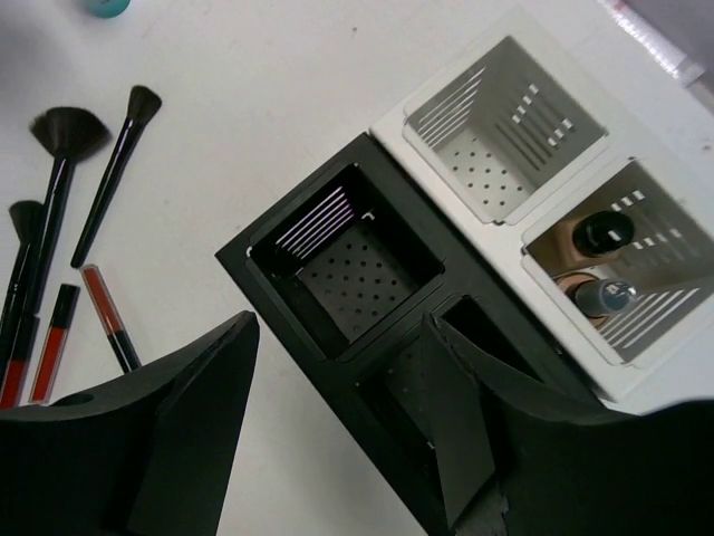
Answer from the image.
If you swept your gaze across the photo from one side edge to the other, which edge, right or left, should you start from to reach the thin brush @ (145, 103) as early as possible? Answer: Left.
If a detector's box for the round brush @ (26, 212) landed squarely on the thin brush @ (145, 103), is the box displaced to the right or left of where it belongs? Answer: Right.
If the gripper was sweeping leftward in the camera view to line up with the round brush @ (26, 212) and stopped now, which describes its error, stopped short or overshot? Answer: Stopped short.
